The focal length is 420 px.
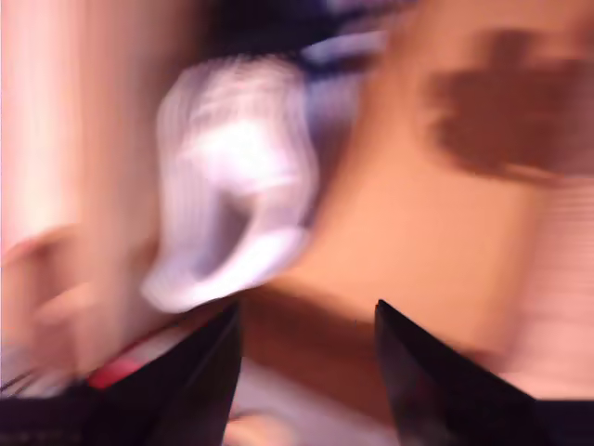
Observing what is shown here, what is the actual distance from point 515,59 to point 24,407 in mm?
247

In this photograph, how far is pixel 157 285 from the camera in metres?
0.282

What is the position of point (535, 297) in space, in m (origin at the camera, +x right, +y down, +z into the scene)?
(0.136, 0.044, 0.249)

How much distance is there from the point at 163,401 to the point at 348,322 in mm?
237

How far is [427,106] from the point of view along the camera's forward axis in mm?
246

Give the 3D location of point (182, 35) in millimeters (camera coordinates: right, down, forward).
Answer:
(-69, -107, 243)

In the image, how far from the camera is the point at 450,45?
0.760ft

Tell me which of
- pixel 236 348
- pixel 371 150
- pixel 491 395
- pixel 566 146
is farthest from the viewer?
pixel 371 150

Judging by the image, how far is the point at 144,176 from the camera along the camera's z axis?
0.257 m

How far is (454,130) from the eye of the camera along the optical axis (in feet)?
0.800

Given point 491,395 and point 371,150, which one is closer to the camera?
point 491,395

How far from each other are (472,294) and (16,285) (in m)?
0.325

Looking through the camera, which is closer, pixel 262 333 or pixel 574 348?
pixel 574 348

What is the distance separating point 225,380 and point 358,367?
19.7cm

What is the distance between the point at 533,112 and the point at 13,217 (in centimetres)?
41.3

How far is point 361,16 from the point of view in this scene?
241mm

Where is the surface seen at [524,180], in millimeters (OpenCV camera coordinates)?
(123, -24, 236)

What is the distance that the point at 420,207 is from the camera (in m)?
0.263

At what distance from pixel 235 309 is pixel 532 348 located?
0.214 metres

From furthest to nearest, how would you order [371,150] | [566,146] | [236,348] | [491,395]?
[371,150] → [566,146] → [236,348] → [491,395]

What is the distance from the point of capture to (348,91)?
263mm

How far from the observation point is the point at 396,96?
252 mm

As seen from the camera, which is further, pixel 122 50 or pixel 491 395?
pixel 122 50
